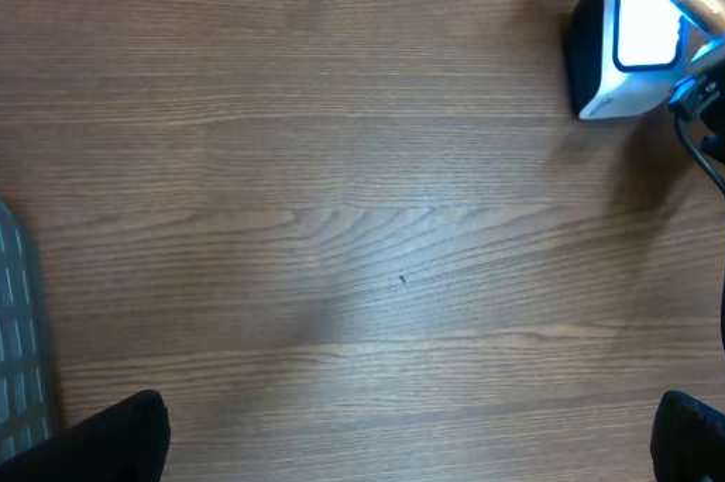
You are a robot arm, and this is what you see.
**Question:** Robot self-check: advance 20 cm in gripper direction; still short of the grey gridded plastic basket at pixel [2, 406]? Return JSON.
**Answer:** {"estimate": false}

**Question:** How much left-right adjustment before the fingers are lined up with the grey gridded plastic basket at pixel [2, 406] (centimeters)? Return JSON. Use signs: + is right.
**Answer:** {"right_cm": -25}

